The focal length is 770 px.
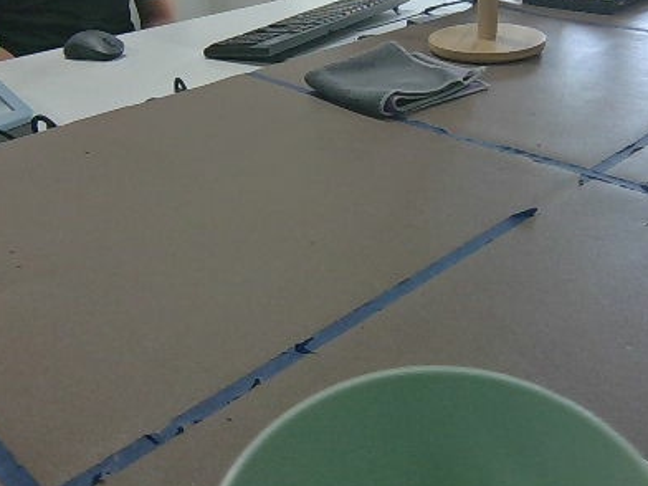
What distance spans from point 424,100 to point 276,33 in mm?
642

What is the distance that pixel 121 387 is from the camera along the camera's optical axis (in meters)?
0.36

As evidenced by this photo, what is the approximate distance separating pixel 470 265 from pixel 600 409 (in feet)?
0.42

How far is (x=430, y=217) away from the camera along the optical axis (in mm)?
481

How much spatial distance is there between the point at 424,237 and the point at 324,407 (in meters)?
0.27

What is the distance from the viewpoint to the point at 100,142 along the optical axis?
25.08 inches

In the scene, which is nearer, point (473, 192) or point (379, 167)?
point (473, 192)

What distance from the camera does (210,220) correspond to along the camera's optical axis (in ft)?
1.63

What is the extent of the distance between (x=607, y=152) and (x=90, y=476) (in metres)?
0.41

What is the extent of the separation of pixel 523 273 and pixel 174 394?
0.19 m

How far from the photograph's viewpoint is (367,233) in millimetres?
467

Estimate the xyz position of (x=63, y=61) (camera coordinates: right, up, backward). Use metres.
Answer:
(-0.428, 0.299, -1.284)

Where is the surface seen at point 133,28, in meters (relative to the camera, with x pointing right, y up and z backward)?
(-0.423, 0.476, -1.715)

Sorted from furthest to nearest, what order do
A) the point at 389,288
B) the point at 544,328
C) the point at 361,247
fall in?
the point at 361,247
the point at 389,288
the point at 544,328

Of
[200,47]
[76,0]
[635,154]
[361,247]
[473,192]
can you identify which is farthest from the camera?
[76,0]

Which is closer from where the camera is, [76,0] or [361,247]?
[361,247]

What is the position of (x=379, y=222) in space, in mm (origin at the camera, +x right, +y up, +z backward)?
(35, 13, -479)

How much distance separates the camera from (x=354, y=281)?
0.42 m

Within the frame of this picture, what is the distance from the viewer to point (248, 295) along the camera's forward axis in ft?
1.37

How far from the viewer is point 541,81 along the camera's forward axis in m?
0.71

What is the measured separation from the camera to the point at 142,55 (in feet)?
4.22

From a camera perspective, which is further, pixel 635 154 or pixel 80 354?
pixel 635 154

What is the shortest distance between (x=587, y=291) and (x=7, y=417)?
0.28 meters
